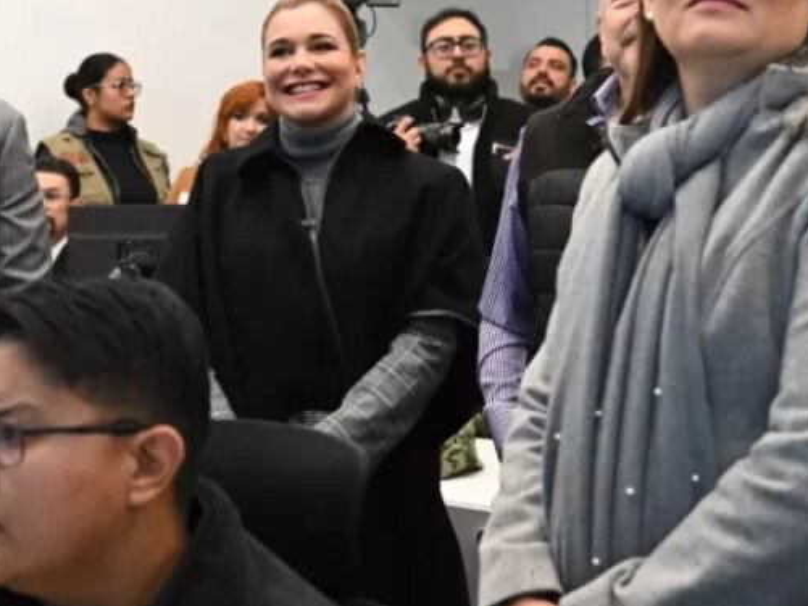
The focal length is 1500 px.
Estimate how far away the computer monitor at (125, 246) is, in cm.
314.5
